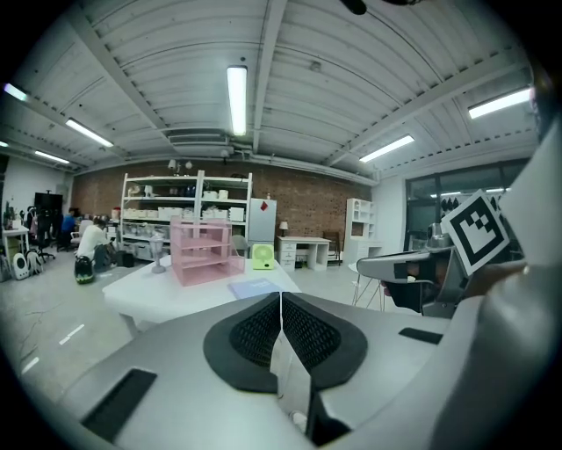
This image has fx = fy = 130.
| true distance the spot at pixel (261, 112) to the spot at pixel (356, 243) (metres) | 3.44 |
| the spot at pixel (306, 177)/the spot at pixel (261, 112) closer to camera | spot at pixel (261, 112) |
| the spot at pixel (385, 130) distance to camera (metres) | 1.52 |
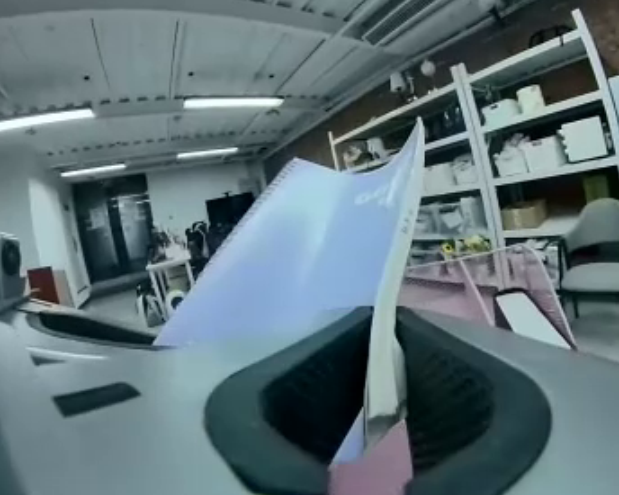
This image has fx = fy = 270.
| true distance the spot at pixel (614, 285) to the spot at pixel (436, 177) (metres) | 1.60 |
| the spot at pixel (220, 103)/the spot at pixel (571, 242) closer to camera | spot at pixel (571, 242) |
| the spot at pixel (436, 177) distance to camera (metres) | 2.12 |
